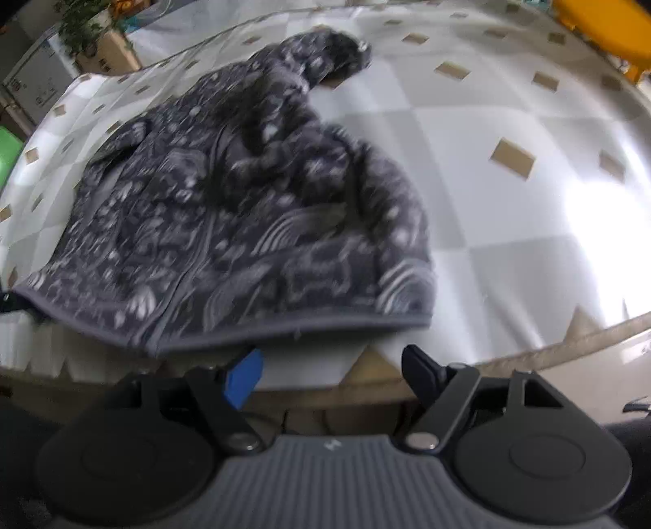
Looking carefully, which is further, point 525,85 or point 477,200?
point 525,85

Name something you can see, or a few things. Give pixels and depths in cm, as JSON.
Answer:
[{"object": "dark patterned jacket", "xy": [252, 195], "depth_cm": 24.6}]

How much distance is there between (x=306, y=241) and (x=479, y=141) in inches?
8.48

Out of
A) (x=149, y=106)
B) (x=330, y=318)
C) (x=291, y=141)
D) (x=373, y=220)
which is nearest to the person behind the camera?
(x=330, y=318)

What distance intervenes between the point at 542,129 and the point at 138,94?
2.960 feet

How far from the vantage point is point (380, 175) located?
204mm

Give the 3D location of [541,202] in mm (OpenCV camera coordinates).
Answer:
(196, -74, 228)

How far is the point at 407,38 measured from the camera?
43.5cm

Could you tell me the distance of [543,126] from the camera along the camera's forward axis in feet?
0.89

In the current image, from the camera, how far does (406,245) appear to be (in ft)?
0.56

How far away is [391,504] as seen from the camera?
0.04m

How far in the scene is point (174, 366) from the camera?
0.21m

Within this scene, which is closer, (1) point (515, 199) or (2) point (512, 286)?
(2) point (512, 286)

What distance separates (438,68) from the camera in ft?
1.11

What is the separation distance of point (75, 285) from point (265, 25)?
31.41 inches

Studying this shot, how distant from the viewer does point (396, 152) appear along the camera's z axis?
27.3 centimetres

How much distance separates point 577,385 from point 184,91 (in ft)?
2.54

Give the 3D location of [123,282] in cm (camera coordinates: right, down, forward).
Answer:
(-19.2, 0.1, 23.1)
